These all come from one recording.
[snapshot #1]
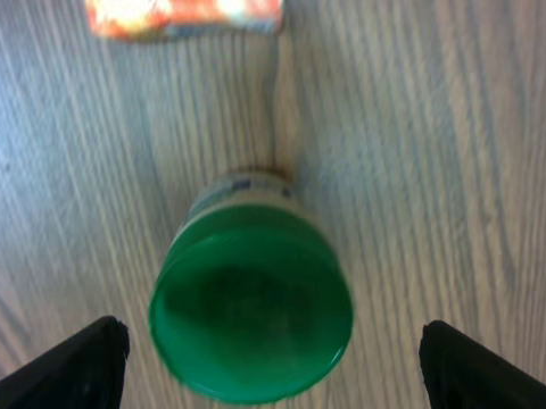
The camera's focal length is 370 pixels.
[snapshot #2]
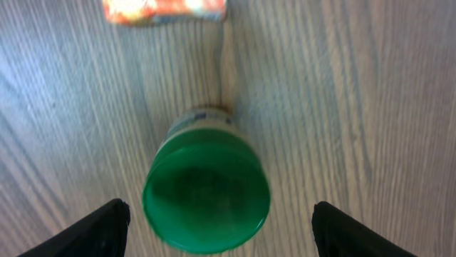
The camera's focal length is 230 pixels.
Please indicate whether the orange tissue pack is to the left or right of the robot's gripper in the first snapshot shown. Left.
